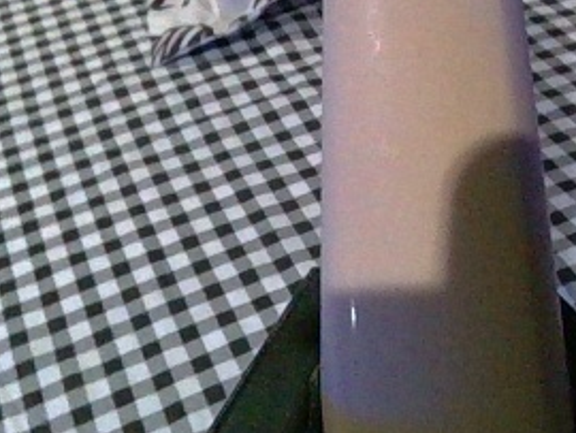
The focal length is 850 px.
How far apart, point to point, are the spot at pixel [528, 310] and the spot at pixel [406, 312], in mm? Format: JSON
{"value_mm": 11}
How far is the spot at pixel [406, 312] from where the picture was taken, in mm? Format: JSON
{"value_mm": 78}
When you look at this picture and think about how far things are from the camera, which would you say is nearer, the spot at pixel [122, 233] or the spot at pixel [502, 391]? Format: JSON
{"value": "spot at pixel [502, 391]"}
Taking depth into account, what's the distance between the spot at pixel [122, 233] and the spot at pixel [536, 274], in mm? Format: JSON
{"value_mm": 456}
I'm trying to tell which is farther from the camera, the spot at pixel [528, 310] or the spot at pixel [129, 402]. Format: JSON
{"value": "spot at pixel [129, 402]"}
